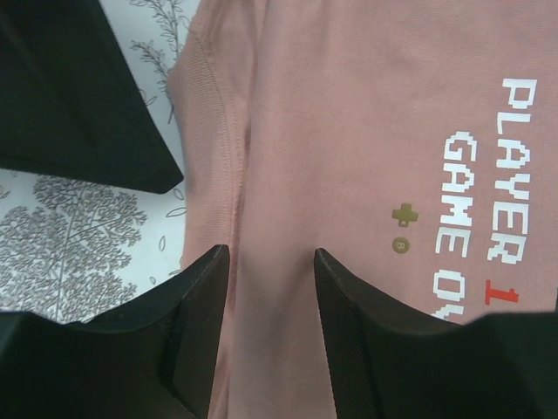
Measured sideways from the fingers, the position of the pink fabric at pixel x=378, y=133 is 4.9 centimetres right.
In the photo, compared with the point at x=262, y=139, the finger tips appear lower.
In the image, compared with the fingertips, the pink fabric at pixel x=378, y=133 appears higher.
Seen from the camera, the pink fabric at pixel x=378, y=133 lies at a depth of 15.4 centimetres.
